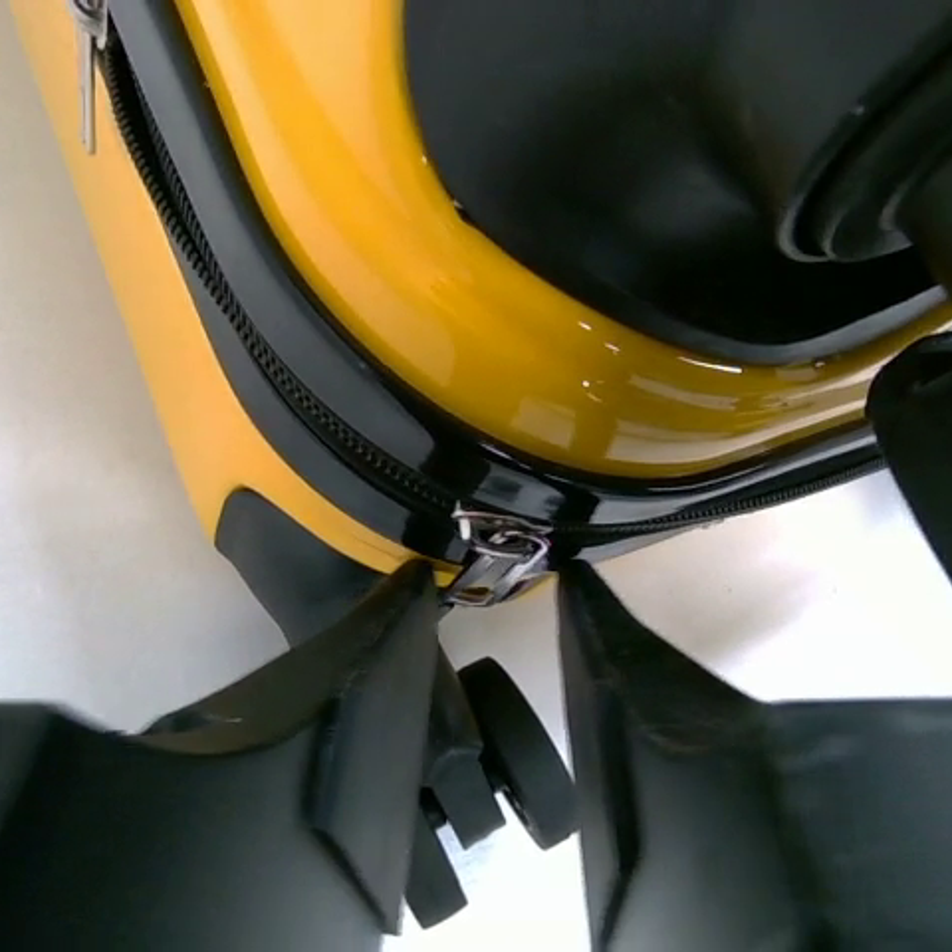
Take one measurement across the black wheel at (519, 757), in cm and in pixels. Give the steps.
Physical span ~ 5.0 cm
Edge pixels: (466, 666), (566, 838)
Span in pixels = sqrt((566 - 466)**2 + (838 - 666)**2) = 199 px
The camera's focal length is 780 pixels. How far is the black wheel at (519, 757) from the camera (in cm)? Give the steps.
Distance from the camera = focal length * physical span / span in pixels = 780 * 5.0 / 199 = 19.6 cm
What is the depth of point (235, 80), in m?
0.09
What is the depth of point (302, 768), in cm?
6.0
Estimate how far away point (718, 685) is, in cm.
8.4
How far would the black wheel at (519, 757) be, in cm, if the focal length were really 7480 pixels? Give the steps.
Distance from the camera = focal length * physical span / span in pixels = 7480 * 5.0 / 199 = 187.9 cm
